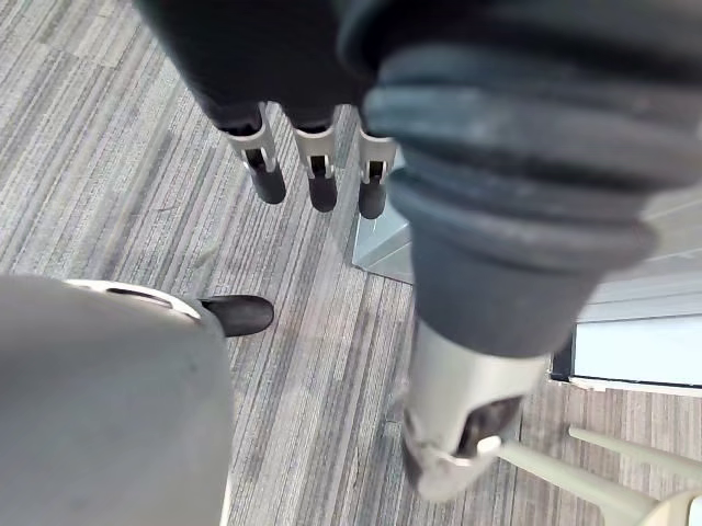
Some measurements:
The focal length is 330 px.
Q: Which is the far one, point [262, 410] or point [645, 507]?
A: point [262, 410]
Q: Is point [10, 129] nearer to the point the photo was taken from than point [193, 90]? (Y/N)
A: N
Q: how far away is point [70, 403] from the camera in this shot
A: 12.1 centimetres
Q: What's the camera's distance to point [229, 92]?
A: 7.1 centimetres
Q: how far away is point [339, 469] from the camera in this shot
A: 56.7 centimetres
